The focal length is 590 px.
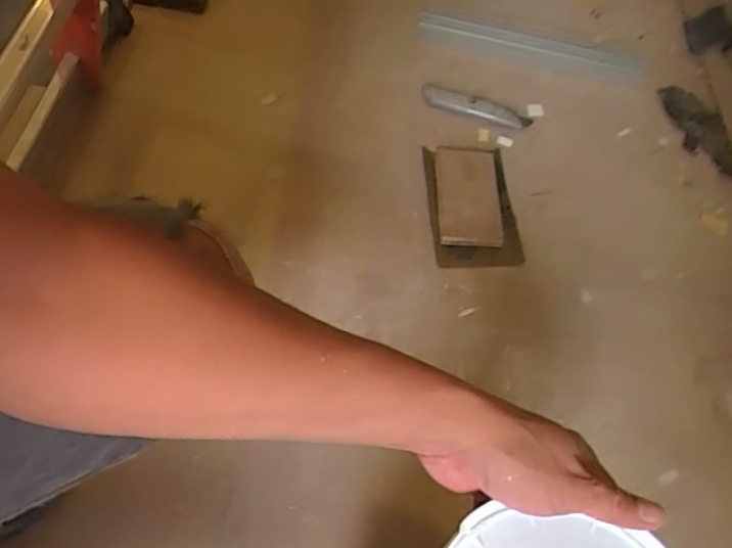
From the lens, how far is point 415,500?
599 millimetres

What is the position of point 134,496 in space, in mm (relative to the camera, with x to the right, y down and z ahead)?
(-238, 229, 607)

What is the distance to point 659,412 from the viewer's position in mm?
665

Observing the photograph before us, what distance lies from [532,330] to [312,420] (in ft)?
1.45

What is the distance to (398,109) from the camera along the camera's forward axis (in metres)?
0.81

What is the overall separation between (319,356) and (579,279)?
19.66 inches

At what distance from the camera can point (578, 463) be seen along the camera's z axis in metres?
0.34

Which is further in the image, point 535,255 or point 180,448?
point 535,255

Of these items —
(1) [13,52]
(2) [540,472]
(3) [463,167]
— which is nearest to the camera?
(2) [540,472]

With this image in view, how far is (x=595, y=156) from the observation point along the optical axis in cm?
78.5

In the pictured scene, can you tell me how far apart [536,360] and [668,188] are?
304mm

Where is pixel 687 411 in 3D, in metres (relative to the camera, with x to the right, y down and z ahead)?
(0.362, 0.155, 0.664)

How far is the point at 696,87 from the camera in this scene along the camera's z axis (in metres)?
0.85

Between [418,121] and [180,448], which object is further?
[418,121]

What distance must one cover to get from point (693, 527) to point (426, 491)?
277 mm

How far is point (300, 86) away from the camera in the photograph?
2.933ft

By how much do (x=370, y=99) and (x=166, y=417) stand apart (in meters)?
0.63

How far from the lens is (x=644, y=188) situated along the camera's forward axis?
2.551 ft

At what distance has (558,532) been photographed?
365mm

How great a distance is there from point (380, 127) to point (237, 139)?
0.631 ft

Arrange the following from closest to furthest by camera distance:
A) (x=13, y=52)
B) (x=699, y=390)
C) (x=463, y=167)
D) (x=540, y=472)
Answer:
(x=540, y=472) → (x=13, y=52) → (x=699, y=390) → (x=463, y=167)

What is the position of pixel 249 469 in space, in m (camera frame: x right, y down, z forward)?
(-0.122, 0.205, 0.619)
